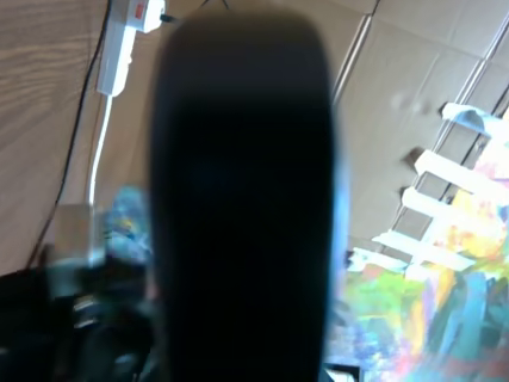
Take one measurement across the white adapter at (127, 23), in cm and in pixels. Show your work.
Physical size ≈ 5.9 cm
Endpoints: (108, 20), (154, 29)
Size in the image = sqrt((154 - 108)^2 + (29 - 20)^2) = 47 px
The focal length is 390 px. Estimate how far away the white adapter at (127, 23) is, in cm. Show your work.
Distance = focal length * physical size / size in the image = 390 * 5.9 / 47 = 49.0 cm
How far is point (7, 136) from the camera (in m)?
0.337
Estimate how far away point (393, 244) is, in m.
1.171
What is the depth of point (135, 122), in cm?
88.0
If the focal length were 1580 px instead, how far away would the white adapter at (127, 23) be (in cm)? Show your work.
Distance = focal length * physical size / size in the image = 1580 * 5.9 / 47 = 198.3 cm
